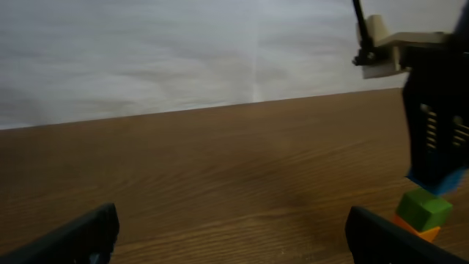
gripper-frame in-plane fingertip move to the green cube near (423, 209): 17.9 centimetres to the right, then 9.1 centimetres down
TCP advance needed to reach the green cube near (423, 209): 10.9 centimetres
